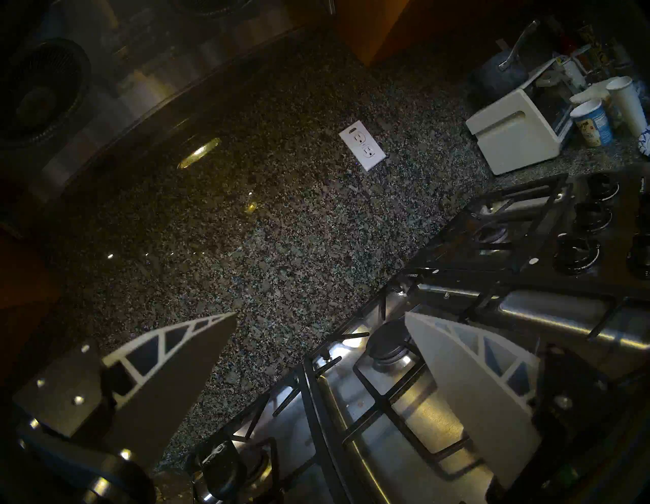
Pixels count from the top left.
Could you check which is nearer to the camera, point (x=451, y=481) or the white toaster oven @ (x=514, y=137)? Point (x=451, y=481), I think.
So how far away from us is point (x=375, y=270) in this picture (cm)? It's 58.8 cm away.
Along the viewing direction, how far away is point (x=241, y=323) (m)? It's about 0.520 m away.
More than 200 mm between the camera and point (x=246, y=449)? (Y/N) Y
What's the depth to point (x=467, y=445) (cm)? Roughly 19.4 cm from the viewpoint.
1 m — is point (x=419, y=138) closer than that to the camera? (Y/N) Y
